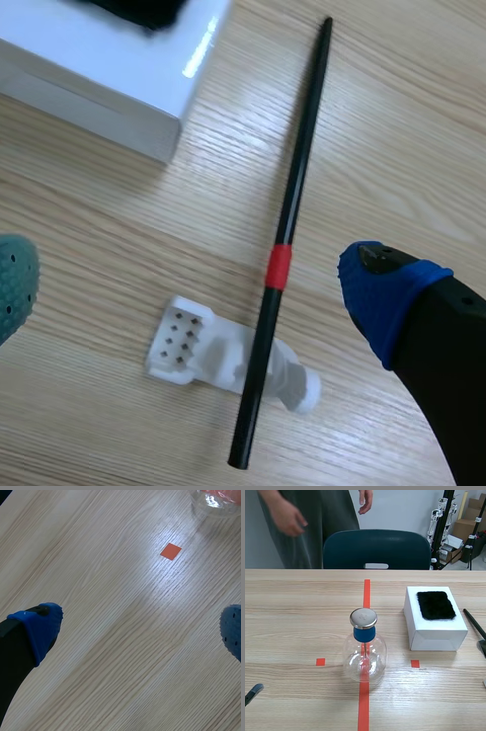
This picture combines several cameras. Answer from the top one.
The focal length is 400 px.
(1) What is the distance between the camera and pixel column 462, row 418?
Solution: Around 7.7 cm.
(2) How far is the black charging rod at column 295, row 213 from where the picture was taken?
Solution: Estimated at 25.0 cm.
(3) Which one is less deep in the scene, the small white stand at column 229, row 357 or pixel column 455, row 265?
Solution: The small white stand at column 229, row 357 is nearer the lens.
(4) What's the distance to pixel column 261, row 147 from the camera position?
Solution: That's 26.9 cm.
(5) Which is nearer to the camera, would you say: pixel column 51, row 386 or pixel column 463, row 323?
Solution: Pixel column 463, row 323 is in front.
(6) Range to pixel column 284, row 263?
Solution: The depth is 23.6 cm.
(7) quick q: pixel column 90, row 329 under 18 cm from the cam?
Solution: No
(8) Give an estimate of the distance between the small white stand at column 229, row 357 and the black charging rod at column 295, row 213.
Solution: It's about 9.7 cm.
